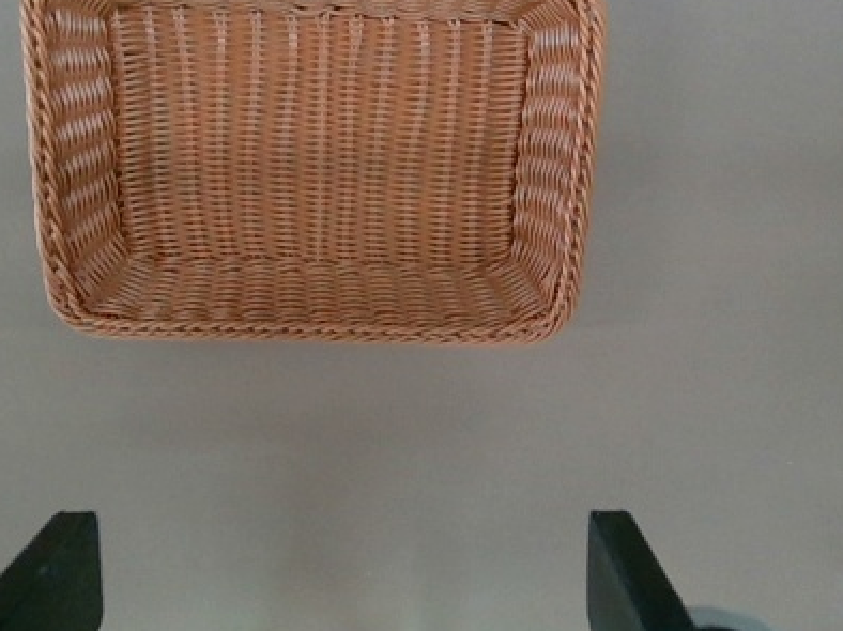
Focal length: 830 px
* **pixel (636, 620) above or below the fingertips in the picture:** below
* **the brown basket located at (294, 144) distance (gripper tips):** 419 mm
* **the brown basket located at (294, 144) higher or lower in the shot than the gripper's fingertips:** higher
